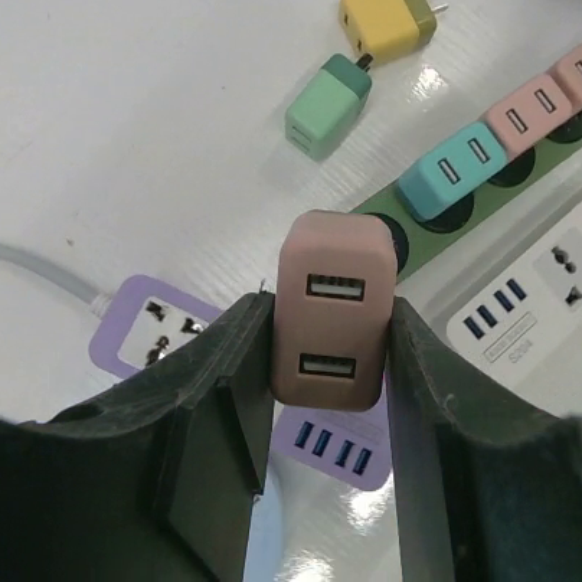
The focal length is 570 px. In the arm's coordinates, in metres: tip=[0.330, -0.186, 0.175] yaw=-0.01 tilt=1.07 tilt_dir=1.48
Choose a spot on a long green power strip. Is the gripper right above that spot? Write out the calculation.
Long green power strip: at (454, 219)
Going straight down, the gripper lands at: (330, 302)
Offset right in the image ≈ 0.078 m
Offset up in the image ≈ 0.055 m
Image right, in the arm's axes = (cos(yaw), sin(yaw)) = (cos(-0.01), sin(-0.01)) = (1.000, -0.010)
Image up, in the arm's axes = (-sin(yaw), cos(yaw)) = (0.010, 1.000)
Move = offset right × image right + offset up × image up = 0.078 × (1.000, -0.010) + 0.055 × (0.010, 1.000) = (0.079, 0.054) m
Goal = tip + move = (0.330, -0.186) + (0.079, 0.054) = (0.409, -0.132) m
Distance to move = √(0.079² + 0.054²) = 0.096 m
Lined up (within 0.02 m)? 0.096 ≥ 0.02, so no
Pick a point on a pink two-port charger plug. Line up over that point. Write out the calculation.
Pink two-port charger plug: at (333, 268)
Going straight down, the gripper lands at: (330, 302)
Offset right in the image ≈ -0.002 m
Offset up in the image ≈ 0.006 m
Image right, in the arm's axes = (cos(yaw), sin(yaw)) = (cos(-0.01), sin(-0.01)) = (1.000, -0.010)
Image up, in the arm's axes = (-sin(yaw), cos(yaw)) = (0.010, 1.000)
Move = offset right × image right + offset up × image up = -0.002 × (1.000, -0.010) + 0.006 × (0.010, 1.000) = (-0.002, 0.006) m
Goal = tip + move = (0.330, -0.186) + (-0.002, 0.006) = (0.328, -0.180) m
Distance to move = √((-0.002)² + 0.006²) = 0.006 m
Already lined up (within 0.02 m)? 0.006 < 0.02, so yes
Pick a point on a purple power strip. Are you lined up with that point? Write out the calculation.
Purple power strip: at (151, 323)
Going straight down, the gripper lands at: (330, 302)
Offset right in the image ≈ -0.074 m
Offset up in the image ≈ -0.002 m
Image right, in the arm's axes = (cos(yaw), sin(yaw)) = (cos(-0.01), sin(-0.01)) = (1.000, -0.010)
Image up, in the arm's axes = (-sin(yaw), cos(yaw)) = (0.010, 1.000)
Move = offset right × image right + offset up × image up = -0.074 × (1.000, -0.010) + (-0.002) × (0.010, 1.000) = (-0.074, -0.001) m
Goal = tip + move = (0.330, -0.186) + (-0.074, -0.001) = (0.256, -0.187) m
Distance to move = √((-0.074)² + (-0.001)²) = 0.074 m
Lined up (within 0.02 m)? 0.074 ≥ 0.02, so no
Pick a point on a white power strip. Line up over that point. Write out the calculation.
White power strip: at (572, 262)
Going straight down, the gripper lands at: (330, 302)
Offset right in the image ≈ 0.144 m
Offset up in the image ≈ 0.032 m
Image right, in the arm's axes = (cos(yaw), sin(yaw)) = (cos(-0.01), sin(-0.01)) = (1.000, -0.010)
Image up, in the arm's axes = (-sin(yaw), cos(yaw)) = (0.010, 1.000)
Move = offset right × image right + offset up × image up = 0.144 × (1.000, -0.010) + 0.032 × (0.010, 1.000) = (0.144, 0.031) m
Goal = tip + move = (0.330, -0.186) + (0.144, 0.031) = (0.474, -0.155) m
Distance to move = √(0.144² + 0.031²) = 0.147 m
Already lined up (within 0.02 m)? 0.147 ≥ 0.02, so no
